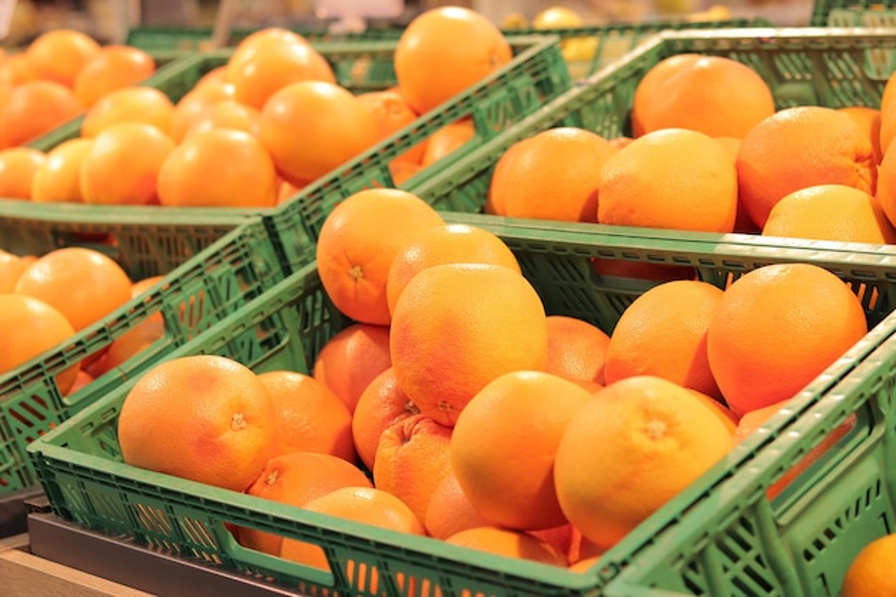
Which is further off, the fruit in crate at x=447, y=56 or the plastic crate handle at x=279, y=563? The fruit in crate
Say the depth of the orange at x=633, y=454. 1.0 m
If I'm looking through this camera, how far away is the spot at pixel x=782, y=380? 1.1 m
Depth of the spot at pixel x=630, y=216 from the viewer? 1.3 m
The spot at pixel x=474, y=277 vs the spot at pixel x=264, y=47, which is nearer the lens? The spot at pixel x=474, y=277
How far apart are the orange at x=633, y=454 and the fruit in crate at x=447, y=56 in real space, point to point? 0.7 m
